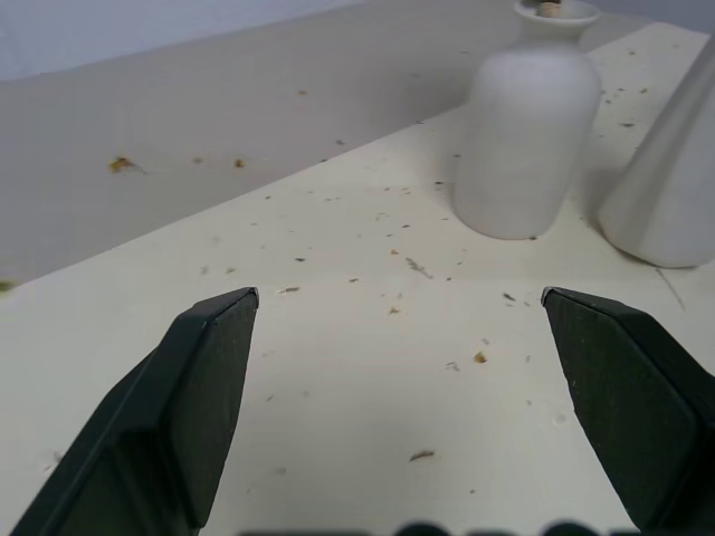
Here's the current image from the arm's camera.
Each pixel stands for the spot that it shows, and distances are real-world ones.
Checking: how far is the spot at pixel (571, 88) from the spot at pixel (387, 243)? Answer: approximately 14.3 cm
Not the pixel distance, the real one: how far is the spot at pixel (32, 47) from the spot at pixel (483, 202)? Answer: approximately 55.0 cm
What distance separates the spot at pixel (387, 243) from the camera? Answer: approximately 30.6 cm
From the camera's point of view, is the spot at pixel (411, 179) or the spot at pixel (429, 279) farther away? Answer: the spot at pixel (411, 179)
Give me the depth of the spot at pixel (571, 88). Answer: approximately 24.0 cm
